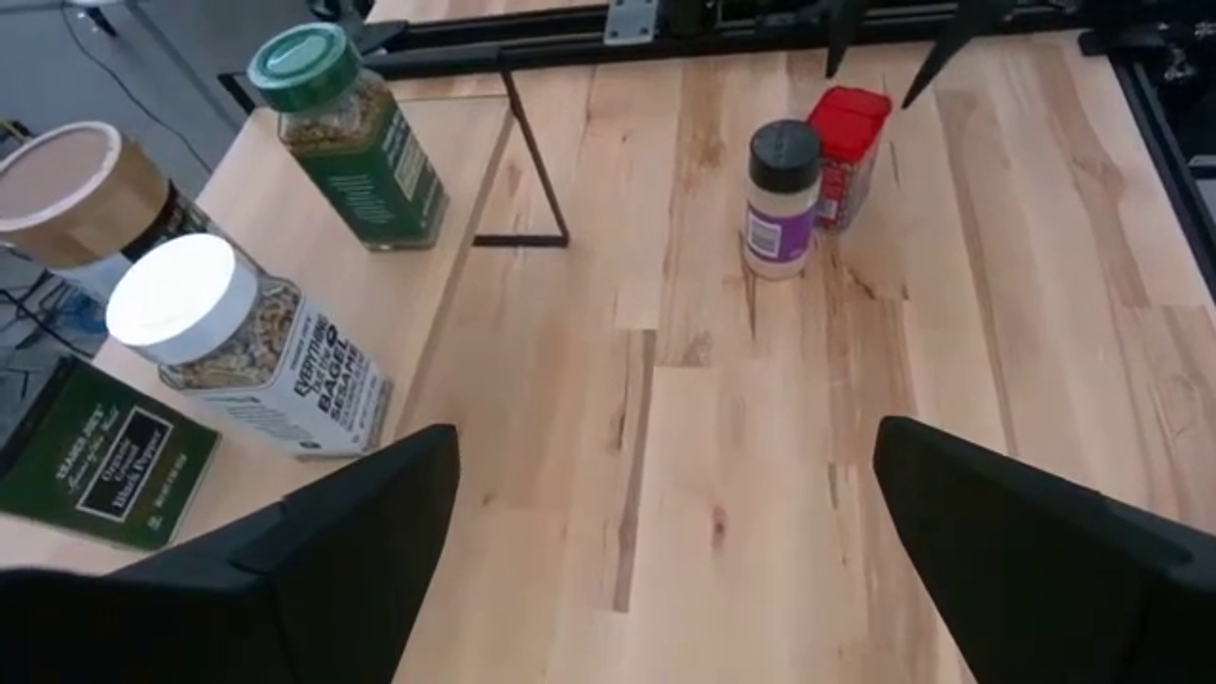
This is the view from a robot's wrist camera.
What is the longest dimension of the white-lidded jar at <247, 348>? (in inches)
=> 4.2 inches
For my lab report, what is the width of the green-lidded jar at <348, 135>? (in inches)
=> 2.1 inches
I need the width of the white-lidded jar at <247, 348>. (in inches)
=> 2.1 inches
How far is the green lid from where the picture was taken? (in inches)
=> 9.9 inches
